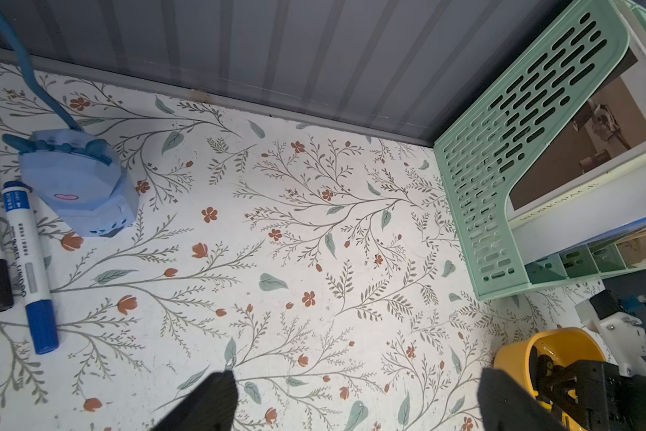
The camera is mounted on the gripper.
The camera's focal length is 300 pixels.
What's the camera depth reading for the mint organizer at (x=487, y=150)? No need to be exact.
Answer:
42 centimetres
how far is the mint organizer at (x=487, y=150) off the gripper centerline, left or right? No need to be exact.
Answer:
right: 19 centimetres
How much space is there between your fingertips and the blue marker at (x=35, y=290)? No need to be exact.
Answer:
29 centimetres
